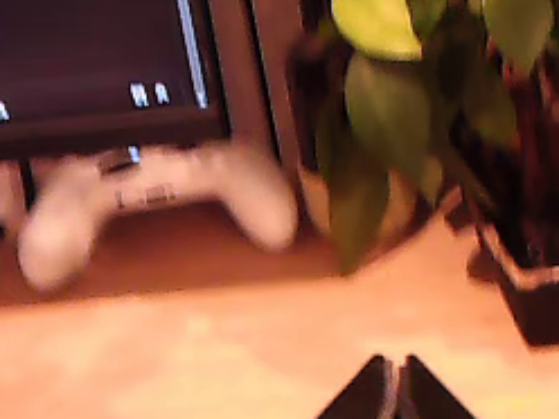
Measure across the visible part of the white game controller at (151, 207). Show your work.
Physical span ≈ 15.3 cm
Edges: (20, 231), (286, 184)
Span in the image = sqrt((286 - 20)^2 + (231 - 184)^2) = 270 px
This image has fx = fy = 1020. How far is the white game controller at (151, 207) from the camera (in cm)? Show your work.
Depth = focal length * physical span / span in the image = 1020 * 15.3 / 270 = 57.8 cm
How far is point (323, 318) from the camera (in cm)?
52.4
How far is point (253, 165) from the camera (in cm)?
59.5
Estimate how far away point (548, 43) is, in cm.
43.8
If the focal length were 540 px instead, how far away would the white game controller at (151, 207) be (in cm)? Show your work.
Depth = focal length * physical span / span in the image = 540 * 15.3 / 270 = 30.6 cm
